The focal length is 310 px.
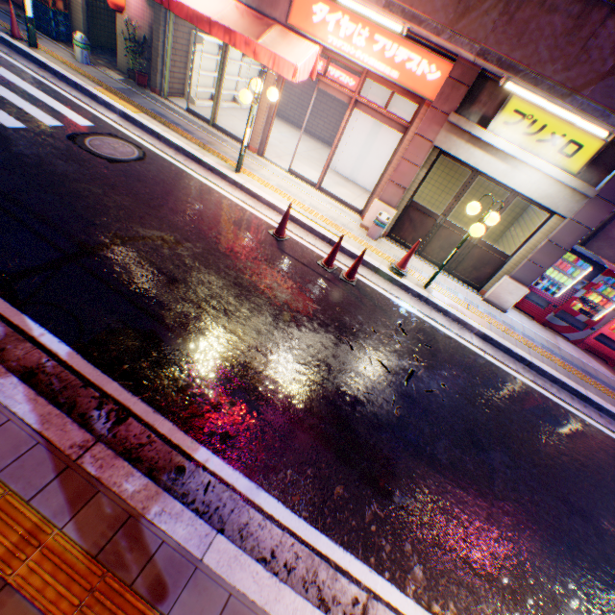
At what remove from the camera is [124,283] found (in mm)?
4523

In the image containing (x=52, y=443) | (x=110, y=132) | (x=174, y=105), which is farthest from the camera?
(x=174, y=105)

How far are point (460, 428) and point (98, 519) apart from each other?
4931 millimetres

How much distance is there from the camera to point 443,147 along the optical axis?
7250 mm

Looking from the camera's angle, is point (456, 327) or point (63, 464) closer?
point (63, 464)

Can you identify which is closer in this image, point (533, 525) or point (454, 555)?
point (454, 555)

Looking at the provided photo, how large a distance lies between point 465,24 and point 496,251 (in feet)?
16.0

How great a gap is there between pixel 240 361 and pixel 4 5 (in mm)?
16787

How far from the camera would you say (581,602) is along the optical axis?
3.74 metres

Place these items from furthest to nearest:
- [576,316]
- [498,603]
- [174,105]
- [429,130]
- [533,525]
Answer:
1. [174,105]
2. [576,316]
3. [429,130]
4. [533,525]
5. [498,603]

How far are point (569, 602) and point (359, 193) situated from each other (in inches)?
426

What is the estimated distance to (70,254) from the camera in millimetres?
4539

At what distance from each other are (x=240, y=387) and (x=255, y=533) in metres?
1.60

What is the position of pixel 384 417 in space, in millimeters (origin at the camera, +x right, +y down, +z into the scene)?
(1159, 1648, 4605)

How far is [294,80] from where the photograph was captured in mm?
7328

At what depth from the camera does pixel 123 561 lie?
2.37m

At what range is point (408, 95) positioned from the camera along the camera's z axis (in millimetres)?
7633

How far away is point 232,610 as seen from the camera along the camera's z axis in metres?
2.40

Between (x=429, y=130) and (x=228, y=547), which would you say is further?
(x=429, y=130)

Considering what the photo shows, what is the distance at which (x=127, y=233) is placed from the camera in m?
5.32

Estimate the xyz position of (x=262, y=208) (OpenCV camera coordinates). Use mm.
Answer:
(-1148, -2556, 7902)

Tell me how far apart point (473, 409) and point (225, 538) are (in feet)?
15.1

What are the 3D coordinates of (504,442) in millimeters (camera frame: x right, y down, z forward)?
(3318, 2279, 5191)
